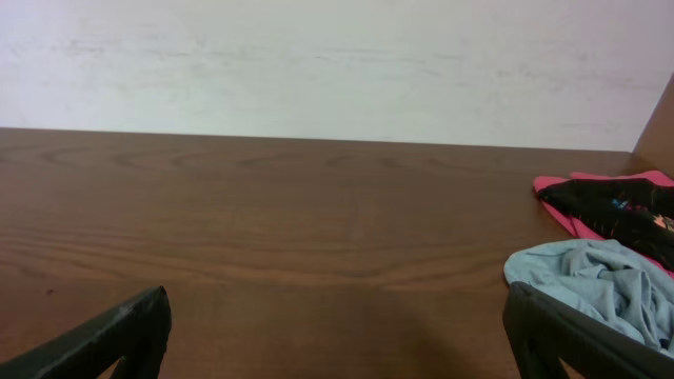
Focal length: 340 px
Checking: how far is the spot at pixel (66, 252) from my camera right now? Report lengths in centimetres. I'd say 34.7 cm.
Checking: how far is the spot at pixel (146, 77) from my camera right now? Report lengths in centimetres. I'd say 56.1 cm.
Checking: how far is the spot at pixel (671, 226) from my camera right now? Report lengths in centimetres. I'd say 36.4 cm.
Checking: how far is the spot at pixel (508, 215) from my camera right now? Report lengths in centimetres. I'd say 43.3 cm.
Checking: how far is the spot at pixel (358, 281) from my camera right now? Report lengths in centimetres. I'd say 32.8 cm.
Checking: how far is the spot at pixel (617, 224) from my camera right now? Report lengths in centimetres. I'd say 38.0 cm.
